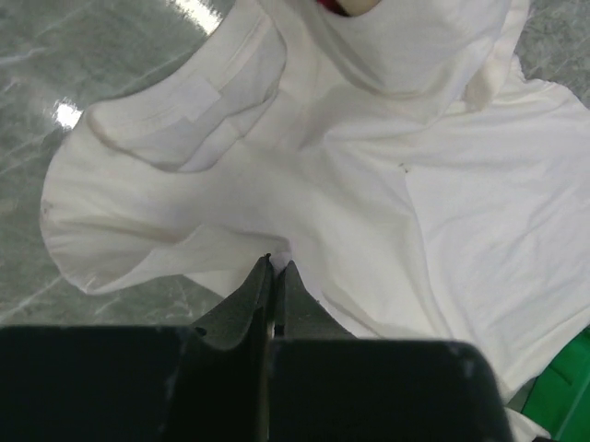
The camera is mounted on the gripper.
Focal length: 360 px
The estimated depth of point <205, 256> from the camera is 12.4 inches.
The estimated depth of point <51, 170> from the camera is 10.4 inches.
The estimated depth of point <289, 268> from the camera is 5.1 inches.
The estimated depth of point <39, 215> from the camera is 10.8 inches.
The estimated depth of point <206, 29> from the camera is 9.9 inches.
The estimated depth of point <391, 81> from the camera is 9.8 inches.
